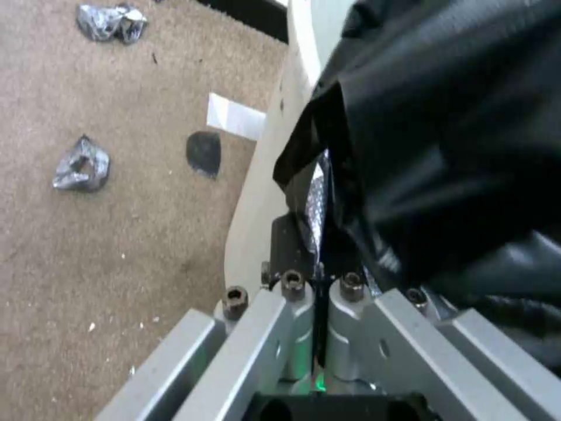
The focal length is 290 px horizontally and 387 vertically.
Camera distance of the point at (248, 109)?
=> 473 mm
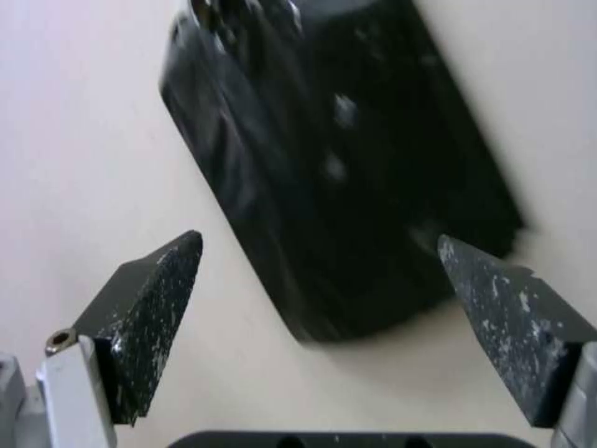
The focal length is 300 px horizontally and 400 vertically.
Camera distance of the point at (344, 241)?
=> 325 mm
